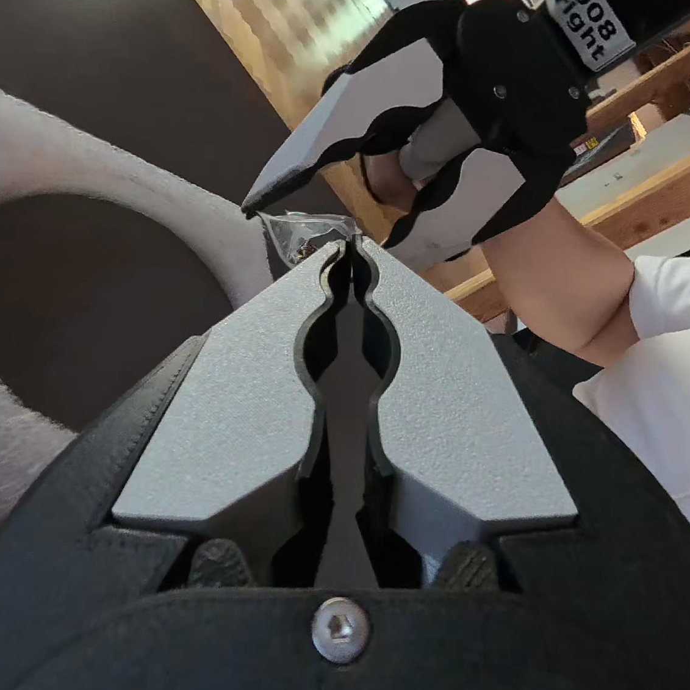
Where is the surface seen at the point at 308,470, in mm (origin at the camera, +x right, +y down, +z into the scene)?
(-5, 18, 74)

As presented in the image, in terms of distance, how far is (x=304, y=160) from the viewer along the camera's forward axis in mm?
162

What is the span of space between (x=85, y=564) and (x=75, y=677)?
0.58 inches

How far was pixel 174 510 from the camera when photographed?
6.9 cm

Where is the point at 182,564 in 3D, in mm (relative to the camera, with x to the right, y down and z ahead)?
(-20, 26, 64)

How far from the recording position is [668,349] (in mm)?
269

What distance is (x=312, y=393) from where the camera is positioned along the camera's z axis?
0.085m

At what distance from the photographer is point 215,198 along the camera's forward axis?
0.196 metres

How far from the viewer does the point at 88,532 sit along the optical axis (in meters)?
0.067

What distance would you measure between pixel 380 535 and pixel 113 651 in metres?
0.165

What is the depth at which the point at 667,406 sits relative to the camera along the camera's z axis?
0.254 metres

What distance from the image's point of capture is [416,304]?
4.09 inches

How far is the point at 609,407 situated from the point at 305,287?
23.7 centimetres

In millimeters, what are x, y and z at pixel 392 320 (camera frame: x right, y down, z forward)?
(10, -6, 100)

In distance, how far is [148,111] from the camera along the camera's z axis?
0.678 feet
